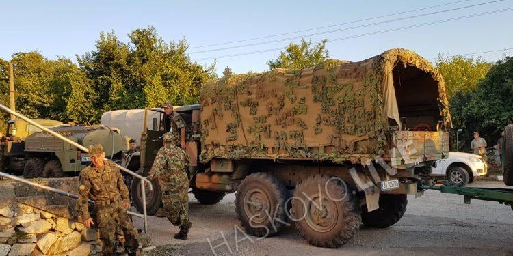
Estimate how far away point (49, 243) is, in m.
4.773
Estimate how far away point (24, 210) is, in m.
4.762
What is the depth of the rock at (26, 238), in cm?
469.1
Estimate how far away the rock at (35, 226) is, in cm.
478.9
